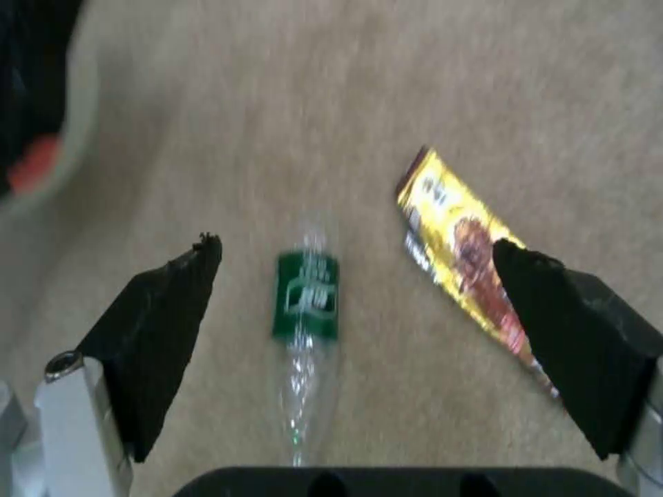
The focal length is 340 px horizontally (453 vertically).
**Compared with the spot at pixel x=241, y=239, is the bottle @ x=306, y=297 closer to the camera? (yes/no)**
Yes.

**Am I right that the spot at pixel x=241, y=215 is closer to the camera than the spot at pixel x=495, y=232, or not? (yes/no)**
No.

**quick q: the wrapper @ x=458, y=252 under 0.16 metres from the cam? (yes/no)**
No.

